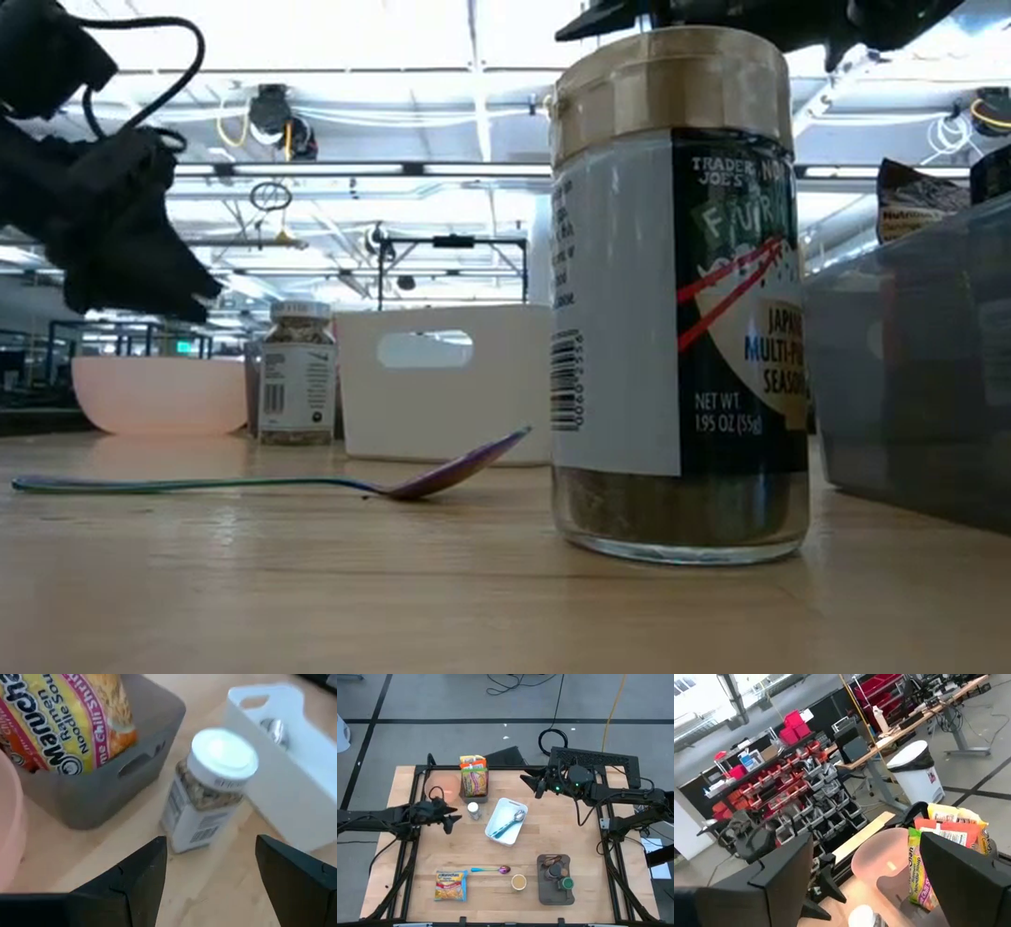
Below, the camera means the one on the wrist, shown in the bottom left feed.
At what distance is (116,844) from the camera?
20.7 cm

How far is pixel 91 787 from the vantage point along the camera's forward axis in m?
0.16

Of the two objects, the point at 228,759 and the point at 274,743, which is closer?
the point at 228,759

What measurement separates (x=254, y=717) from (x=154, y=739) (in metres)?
0.21

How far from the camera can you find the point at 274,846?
0.09 m

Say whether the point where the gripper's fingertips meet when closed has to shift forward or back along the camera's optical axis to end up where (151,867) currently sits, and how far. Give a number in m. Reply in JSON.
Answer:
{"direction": "back", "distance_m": 0.028}

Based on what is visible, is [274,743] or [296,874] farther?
[274,743]

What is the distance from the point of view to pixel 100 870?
0.626 feet

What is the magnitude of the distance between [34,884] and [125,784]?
0.10 meters

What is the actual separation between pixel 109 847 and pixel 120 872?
0.458 feet

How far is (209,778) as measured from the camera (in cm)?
13.7

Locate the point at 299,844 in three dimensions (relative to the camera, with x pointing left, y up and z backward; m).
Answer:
(-0.140, -0.047, -0.230)

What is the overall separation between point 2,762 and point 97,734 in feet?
0.25

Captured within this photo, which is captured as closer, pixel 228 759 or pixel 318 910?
pixel 318 910

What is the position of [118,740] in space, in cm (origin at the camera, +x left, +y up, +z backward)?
(5.0, 6.0, -23.3)

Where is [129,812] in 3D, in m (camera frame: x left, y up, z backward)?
(0.038, -0.012, -0.231)

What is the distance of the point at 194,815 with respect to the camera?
163mm

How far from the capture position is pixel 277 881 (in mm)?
82

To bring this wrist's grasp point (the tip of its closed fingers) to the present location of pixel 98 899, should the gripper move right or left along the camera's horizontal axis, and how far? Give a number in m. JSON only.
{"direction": "left", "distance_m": 0.034}

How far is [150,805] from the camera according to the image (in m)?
0.24

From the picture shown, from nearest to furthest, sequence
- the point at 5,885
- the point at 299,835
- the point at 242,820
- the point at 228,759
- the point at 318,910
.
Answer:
the point at 318,910 → the point at 228,759 → the point at 5,885 → the point at 299,835 → the point at 242,820

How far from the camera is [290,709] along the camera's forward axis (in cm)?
32.2

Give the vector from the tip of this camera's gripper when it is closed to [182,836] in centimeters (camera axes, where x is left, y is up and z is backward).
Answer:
(0.8, -1.0, -8.1)

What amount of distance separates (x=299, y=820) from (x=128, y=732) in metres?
0.20

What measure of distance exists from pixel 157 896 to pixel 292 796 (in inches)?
7.23

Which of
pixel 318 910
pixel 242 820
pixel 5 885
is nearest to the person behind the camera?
pixel 318 910

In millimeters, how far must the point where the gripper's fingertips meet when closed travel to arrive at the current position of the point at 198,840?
93
